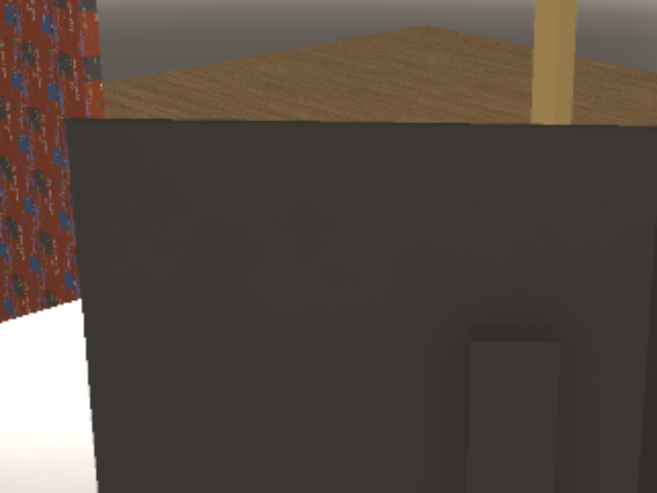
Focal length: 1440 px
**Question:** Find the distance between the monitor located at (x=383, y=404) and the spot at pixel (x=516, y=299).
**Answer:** Approx. 0.110 m

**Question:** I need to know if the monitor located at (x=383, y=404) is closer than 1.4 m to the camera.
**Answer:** Yes

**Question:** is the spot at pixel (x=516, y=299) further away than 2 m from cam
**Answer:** No

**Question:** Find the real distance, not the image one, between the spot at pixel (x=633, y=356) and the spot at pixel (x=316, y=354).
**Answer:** Approx. 0.200 m

